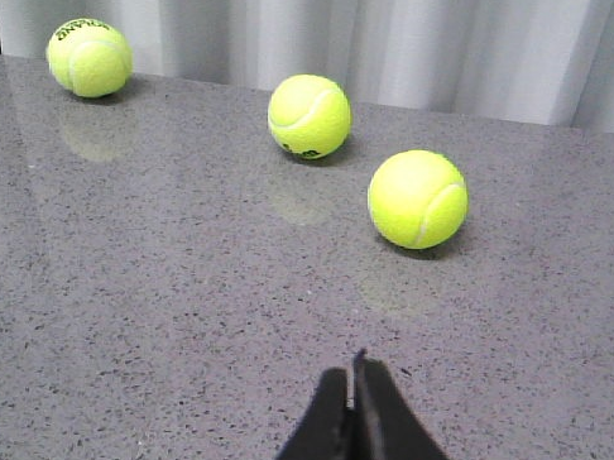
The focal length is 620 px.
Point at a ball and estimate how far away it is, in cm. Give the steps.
Position in the image: (87, 52)
Edges: (71, 90), (108, 25)
Size in pixels = √((108 - 71)² + (90 - 25)²) = 75 px
Actual size ≈ 6.4 cm
Depth = focal length · actual size / size in pixels = 620 · 6.4 / 75 = 52.9 cm
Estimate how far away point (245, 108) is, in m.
0.584
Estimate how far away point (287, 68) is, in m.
0.622
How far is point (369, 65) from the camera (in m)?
0.632
